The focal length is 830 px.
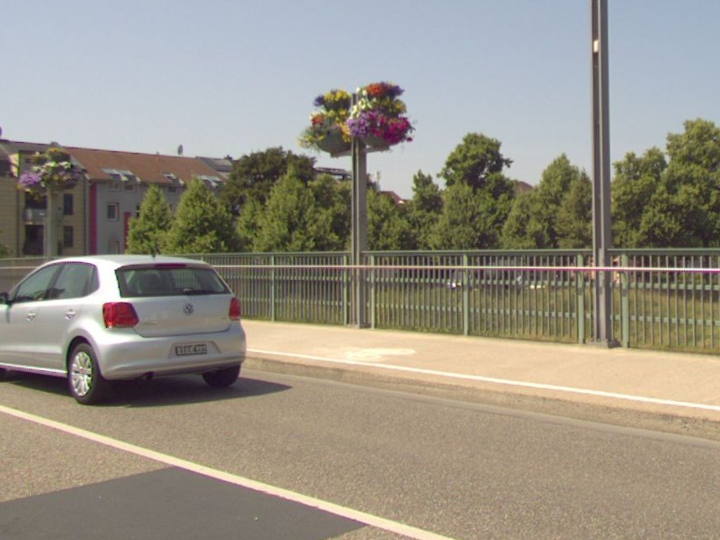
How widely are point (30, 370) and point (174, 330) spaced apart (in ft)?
7.26

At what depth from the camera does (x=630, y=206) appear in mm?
76349

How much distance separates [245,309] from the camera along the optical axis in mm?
8531

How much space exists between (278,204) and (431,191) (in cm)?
1885

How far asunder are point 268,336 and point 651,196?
71.8 meters

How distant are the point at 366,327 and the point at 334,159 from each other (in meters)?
3.00

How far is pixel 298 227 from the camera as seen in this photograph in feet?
202

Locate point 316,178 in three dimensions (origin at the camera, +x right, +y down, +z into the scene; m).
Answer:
(-3.51, -7.66, 72.41)

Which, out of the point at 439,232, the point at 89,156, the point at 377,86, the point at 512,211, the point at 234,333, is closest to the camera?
the point at 234,333

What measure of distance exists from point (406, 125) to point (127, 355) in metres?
7.23

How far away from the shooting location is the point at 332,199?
72.2 metres

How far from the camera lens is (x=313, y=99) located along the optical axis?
15025 mm

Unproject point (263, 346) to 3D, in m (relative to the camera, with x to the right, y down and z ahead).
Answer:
(-0.90, 0.72, 8.47)

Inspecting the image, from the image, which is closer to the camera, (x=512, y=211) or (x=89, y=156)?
(x=512, y=211)

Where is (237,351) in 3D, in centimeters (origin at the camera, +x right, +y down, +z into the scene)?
(-113, 75, 831)

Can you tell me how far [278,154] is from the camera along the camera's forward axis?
250 feet

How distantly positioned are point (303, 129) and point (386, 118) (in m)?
2.00

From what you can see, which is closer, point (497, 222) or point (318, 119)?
point (318, 119)

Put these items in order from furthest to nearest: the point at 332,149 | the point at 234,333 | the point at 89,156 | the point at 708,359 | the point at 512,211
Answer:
the point at 89,156 > the point at 512,211 > the point at 332,149 > the point at 708,359 > the point at 234,333

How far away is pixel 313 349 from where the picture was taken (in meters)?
12.1

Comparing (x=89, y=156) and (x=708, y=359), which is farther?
(x=89, y=156)

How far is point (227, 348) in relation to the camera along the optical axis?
827cm

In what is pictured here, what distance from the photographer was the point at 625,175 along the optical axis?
75694 mm
